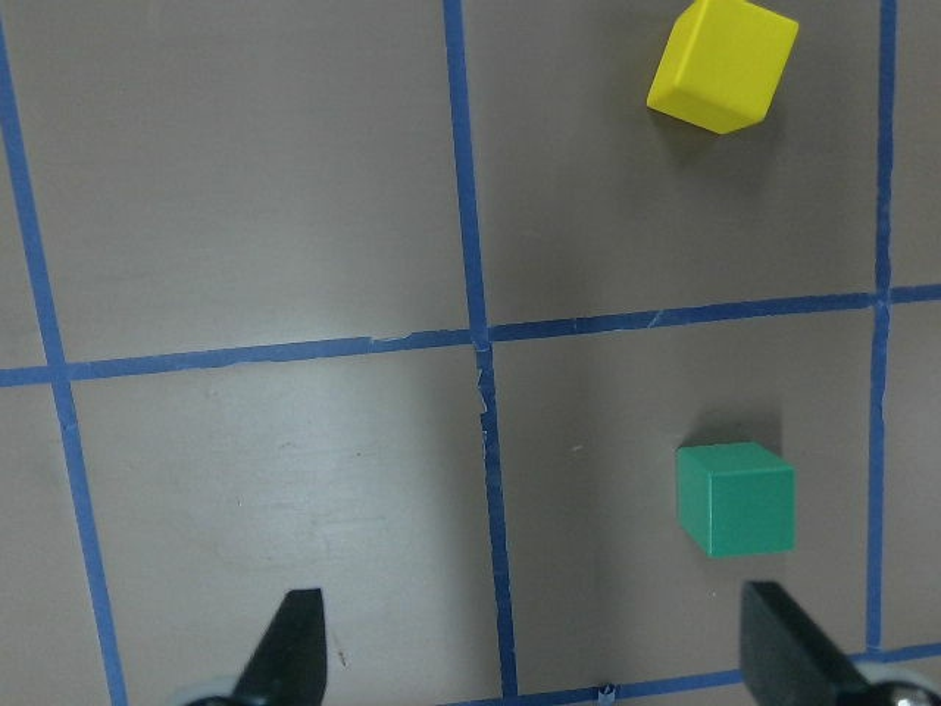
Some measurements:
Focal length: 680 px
In the tool frame, the yellow block at [716, 80] is offset from the fingertips by 4.1 inches to the right, 6.7 inches up and 7.6 inches forward.
The straight-line distance between the gripper tips and the green block at [732, 486] is 9.5 inches.
